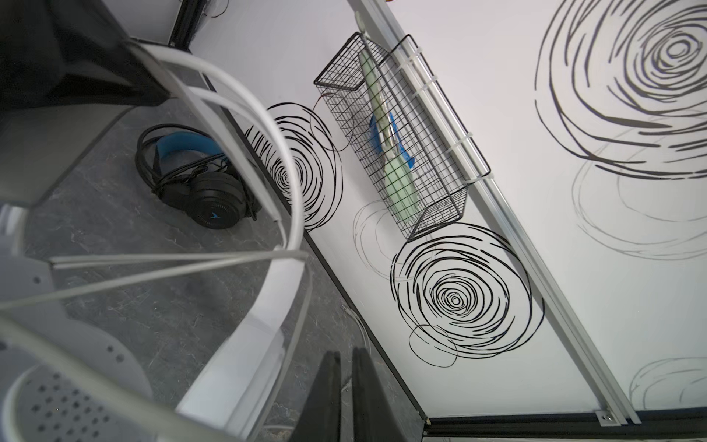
Input: Range to the back wall at 357,177?
Output: 23.3 inches
Input: From where the camera stands, is point 471,402 or point 162,279 closer?
Output: Point 162,279
Input: How much more distant than point 134,178 is point 471,325?
Output: 5.9 inches
